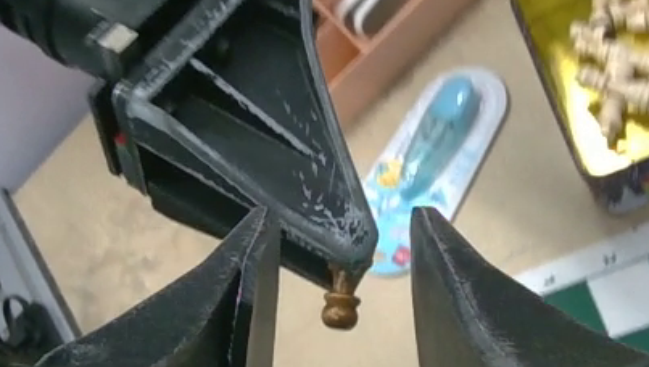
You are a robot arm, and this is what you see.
<question>What's the camera depth reading for the point at column 591, row 284? Tell me briefly.</question>
<answer>The point at column 591, row 284 is at a depth of 40.2 centimetres.</answer>
<question>What's the camera depth reading for the point at column 598, row 65? Tell me briefly.</question>
<answer>The point at column 598, row 65 is at a depth of 45.5 centimetres.</answer>
<question>What's the camera depth reading for the point at column 388, row 73? Tell me briefly.</question>
<answer>The point at column 388, row 73 is at a depth of 54.3 centimetres.</answer>
<question>What's the camera depth reading for the point at column 310, row 129? Tell me briefly.</question>
<answer>The point at column 310, row 129 is at a depth of 22.1 centimetres.</answer>
<question>What's the camera depth reading for the point at column 78, row 242? Tell me briefly.</question>
<answer>The point at column 78, row 242 is at a depth of 65.6 centimetres.</answer>
<question>What's the camera depth reading for the point at column 611, row 214? Tell me briefly.</question>
<answer>The point at column 611, row 214 is at a depth of 41.4 centimetres.</answer>
